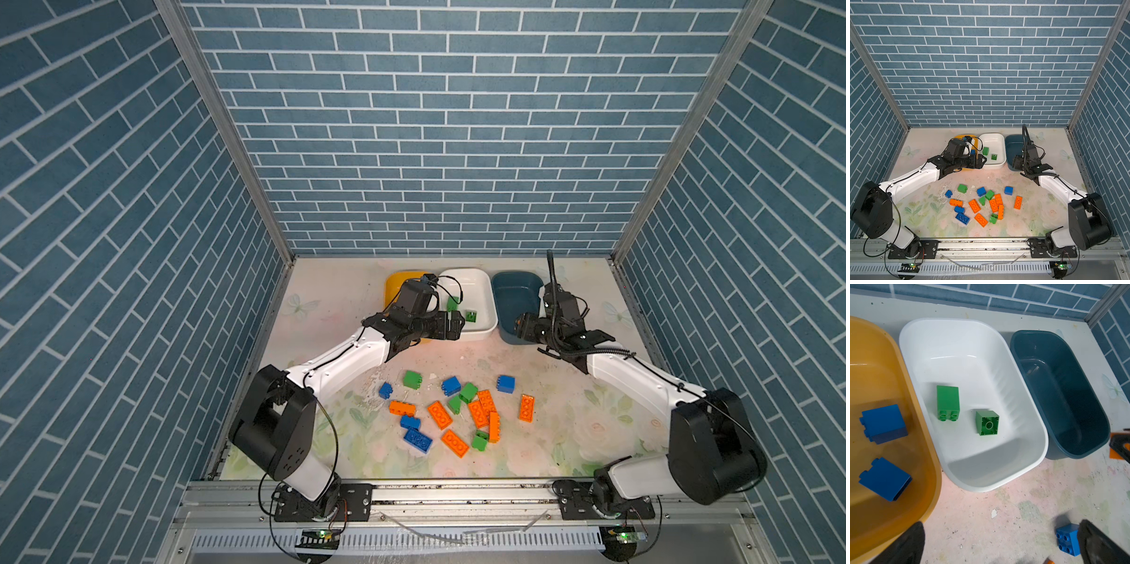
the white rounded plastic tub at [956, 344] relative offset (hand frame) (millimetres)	left 73; up 98; forward 253
